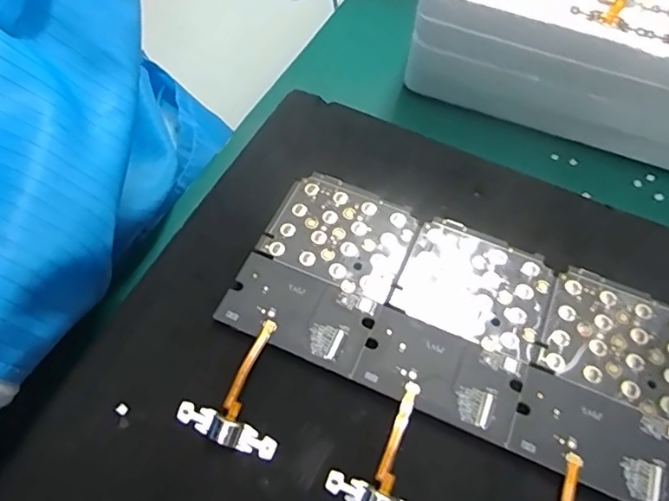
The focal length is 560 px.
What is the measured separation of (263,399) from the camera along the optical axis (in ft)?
0.636

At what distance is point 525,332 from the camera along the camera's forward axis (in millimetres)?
210

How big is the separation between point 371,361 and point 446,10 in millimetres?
172

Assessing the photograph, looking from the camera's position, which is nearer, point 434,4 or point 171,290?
point 171,290

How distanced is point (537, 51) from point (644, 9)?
0.176 feet

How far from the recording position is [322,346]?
0.204m

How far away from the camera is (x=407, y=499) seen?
17.9 centimetres

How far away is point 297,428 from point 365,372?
3.0 centimetres

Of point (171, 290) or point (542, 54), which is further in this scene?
point (542, 54)

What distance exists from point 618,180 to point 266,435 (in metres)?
0.226

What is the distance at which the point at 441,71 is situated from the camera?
299 millimetres

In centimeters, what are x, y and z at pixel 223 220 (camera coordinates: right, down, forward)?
(-4.7, -1.3, 23.4)

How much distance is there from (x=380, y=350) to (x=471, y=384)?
3.3 cm

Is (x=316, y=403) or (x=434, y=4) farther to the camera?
(x=434, y=4)

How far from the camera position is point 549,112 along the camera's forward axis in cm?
29.3

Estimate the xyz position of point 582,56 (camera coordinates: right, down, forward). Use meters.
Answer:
(0.113, -0.088, 0.260)

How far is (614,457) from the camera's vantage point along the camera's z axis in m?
0.187

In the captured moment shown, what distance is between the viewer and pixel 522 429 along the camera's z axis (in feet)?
0.626

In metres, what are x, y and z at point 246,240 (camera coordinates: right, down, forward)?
(-0.036, -0.004, 0.228)

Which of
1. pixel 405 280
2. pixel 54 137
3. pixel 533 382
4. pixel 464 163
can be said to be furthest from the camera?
pixel 464 163

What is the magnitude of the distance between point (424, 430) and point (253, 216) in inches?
4.25

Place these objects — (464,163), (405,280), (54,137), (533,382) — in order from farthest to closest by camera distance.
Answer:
(464,163) → (405,280) → (533,382) → (54,137)

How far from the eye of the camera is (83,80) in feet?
0.640
